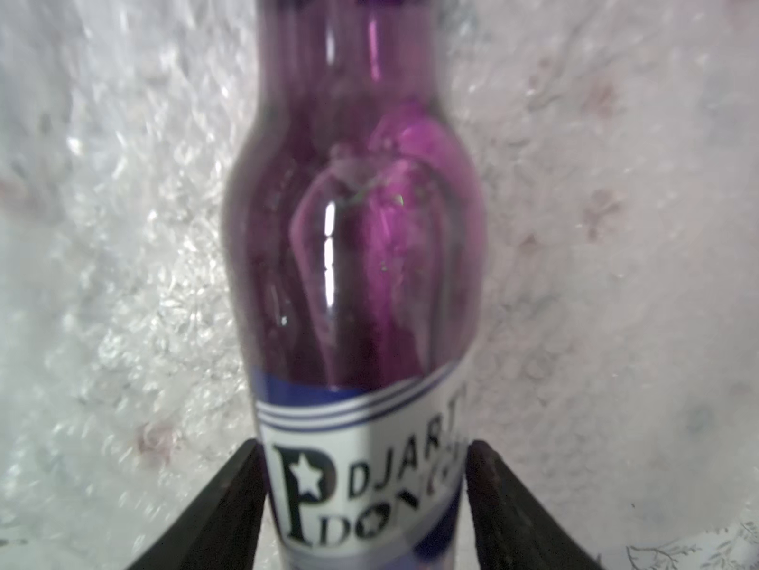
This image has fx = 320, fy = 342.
Of the label at [342, 521] and the bubble wrap at [640, 117], the one closer to the gripper's fingertips is the label.
